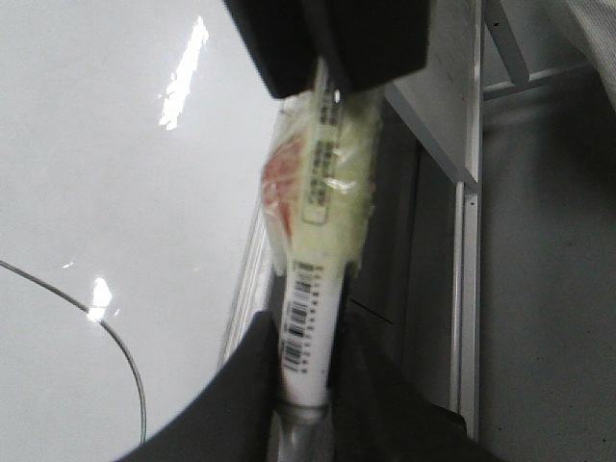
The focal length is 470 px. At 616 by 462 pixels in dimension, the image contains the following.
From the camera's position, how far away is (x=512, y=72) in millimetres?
1157

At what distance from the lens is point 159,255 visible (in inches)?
9.85

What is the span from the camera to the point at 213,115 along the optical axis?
0.289m

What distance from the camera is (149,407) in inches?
8.88

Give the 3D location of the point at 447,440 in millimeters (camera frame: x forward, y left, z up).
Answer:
(67, -19, -32)

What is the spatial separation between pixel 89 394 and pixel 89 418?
0.034 ft

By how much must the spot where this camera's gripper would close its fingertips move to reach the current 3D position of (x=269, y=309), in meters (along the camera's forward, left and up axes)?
(0.146, 0.021, -0.021)

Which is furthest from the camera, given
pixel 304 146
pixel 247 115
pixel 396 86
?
pixel 396 86

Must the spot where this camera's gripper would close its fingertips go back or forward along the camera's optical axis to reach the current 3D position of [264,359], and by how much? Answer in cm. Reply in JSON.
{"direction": "back", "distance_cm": 2.8}

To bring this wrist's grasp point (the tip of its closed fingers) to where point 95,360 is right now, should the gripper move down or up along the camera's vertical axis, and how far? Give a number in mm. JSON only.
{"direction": "down", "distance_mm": 37}

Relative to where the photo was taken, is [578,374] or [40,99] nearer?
[40,99]

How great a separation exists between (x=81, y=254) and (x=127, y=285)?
0.027m

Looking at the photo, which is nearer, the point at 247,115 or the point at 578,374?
the point at 247,115

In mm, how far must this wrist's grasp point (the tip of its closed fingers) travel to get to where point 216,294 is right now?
147

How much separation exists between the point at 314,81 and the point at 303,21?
1.2 cm

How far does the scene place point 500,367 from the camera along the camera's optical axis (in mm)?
963

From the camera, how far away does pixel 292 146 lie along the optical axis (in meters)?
0.105

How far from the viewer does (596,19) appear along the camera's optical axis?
2.076 ft

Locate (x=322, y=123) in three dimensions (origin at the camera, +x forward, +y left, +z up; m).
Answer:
(0.098, -0.003, 0.018)

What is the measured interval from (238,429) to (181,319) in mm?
187

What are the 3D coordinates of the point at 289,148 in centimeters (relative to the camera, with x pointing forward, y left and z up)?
(10.5, 0.4, 1.4)

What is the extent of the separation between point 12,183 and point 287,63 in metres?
0.195

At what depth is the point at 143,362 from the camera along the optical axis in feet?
0.758

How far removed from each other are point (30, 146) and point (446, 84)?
57.7 cm

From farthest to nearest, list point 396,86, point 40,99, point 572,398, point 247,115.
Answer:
point 572,398 → point 396,86 → point 247,115 → point 40,99

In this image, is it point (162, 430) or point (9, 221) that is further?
point (9, 221)

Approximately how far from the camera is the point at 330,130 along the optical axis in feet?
0.323
